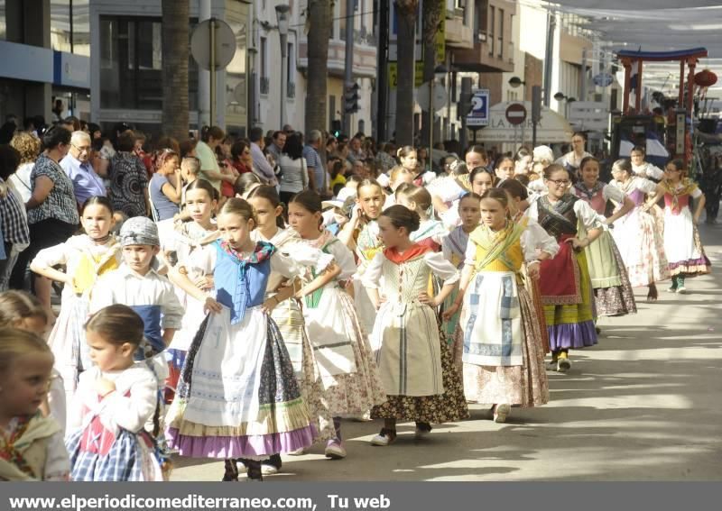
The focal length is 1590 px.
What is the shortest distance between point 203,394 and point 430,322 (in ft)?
7.15

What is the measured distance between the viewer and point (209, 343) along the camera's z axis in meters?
7.87

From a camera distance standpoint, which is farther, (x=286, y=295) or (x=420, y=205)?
(x=420, y=205)

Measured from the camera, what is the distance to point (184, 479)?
8.08 metres

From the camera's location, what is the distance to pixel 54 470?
185 inches

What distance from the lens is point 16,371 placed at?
4504mm

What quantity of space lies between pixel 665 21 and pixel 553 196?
1920cm

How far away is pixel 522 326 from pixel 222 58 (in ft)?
21.1

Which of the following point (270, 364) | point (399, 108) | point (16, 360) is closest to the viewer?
point (16, 360)

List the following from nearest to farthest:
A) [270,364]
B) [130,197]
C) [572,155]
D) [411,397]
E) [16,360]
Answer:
1. [16,360]
2. [270,364]
3. [411,397]
4. [130,197]
5. [572,155]

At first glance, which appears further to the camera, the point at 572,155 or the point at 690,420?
the point at 572,155

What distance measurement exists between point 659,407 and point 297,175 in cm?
1029

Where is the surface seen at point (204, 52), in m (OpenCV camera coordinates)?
(-1.57, -2.03, 15.88)

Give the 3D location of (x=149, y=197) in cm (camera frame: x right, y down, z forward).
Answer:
(-202, -55, 1513)

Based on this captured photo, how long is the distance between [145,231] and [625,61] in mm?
31304

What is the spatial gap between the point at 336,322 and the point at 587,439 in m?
1.83

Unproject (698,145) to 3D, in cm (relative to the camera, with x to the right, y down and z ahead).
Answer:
(956, -312, 4497)

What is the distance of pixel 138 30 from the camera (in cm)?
3697

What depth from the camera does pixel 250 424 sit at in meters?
7.77

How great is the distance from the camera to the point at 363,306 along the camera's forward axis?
11.1 metres

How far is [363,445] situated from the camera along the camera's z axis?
9.47m

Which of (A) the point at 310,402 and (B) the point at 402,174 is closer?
(A) the point at 310,402

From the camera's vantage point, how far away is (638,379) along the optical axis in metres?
12.4
